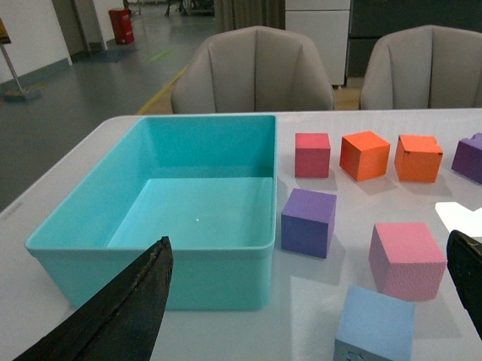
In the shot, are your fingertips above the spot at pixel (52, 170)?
No
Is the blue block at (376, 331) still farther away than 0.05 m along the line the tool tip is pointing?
Yes
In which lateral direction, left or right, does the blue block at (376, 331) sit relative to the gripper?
Right
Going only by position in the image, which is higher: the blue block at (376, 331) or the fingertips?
The fingertips
